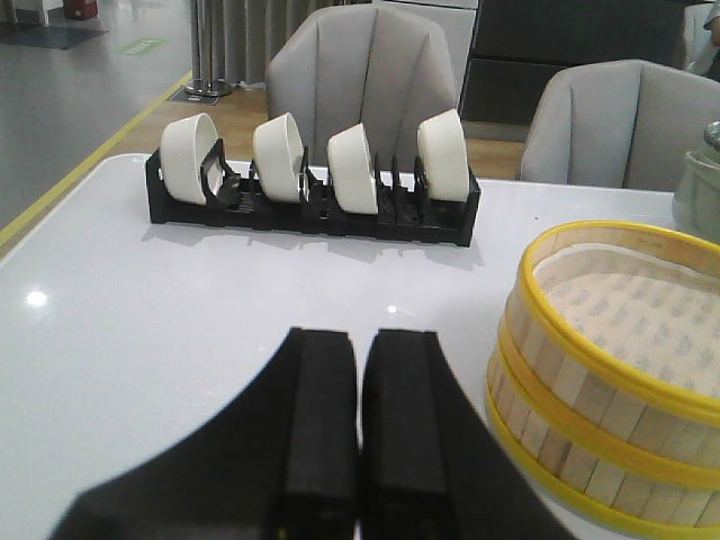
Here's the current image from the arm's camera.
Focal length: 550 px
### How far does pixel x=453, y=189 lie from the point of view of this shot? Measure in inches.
27.0 in from the camera.

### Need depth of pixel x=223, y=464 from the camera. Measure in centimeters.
Roughly 7.1 cm from the viewpoint.

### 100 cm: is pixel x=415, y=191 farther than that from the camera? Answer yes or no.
no

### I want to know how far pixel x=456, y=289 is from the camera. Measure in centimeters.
About 62.0 cm from the camera.

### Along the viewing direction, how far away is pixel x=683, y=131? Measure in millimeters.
1044 mm from the camera.

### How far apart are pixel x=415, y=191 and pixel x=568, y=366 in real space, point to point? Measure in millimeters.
About 447 mm apart.

